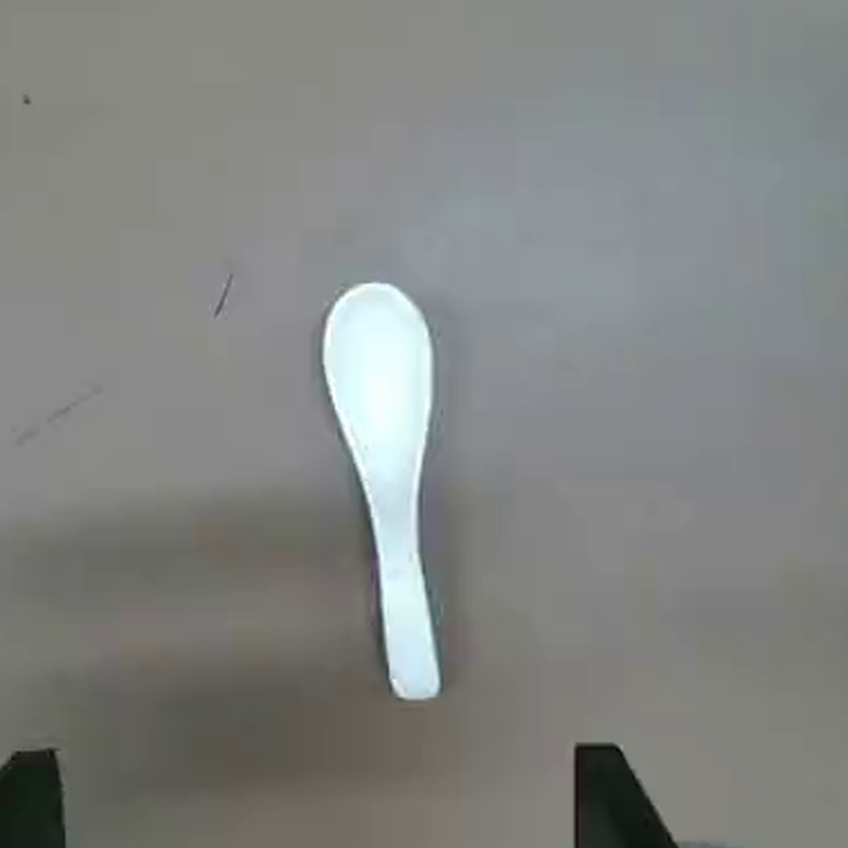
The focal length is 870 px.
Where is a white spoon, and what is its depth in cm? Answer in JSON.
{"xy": [379, 338], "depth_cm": 29.3}
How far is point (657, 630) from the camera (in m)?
0.310
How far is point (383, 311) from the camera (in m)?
0.291
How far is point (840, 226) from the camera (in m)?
0.298
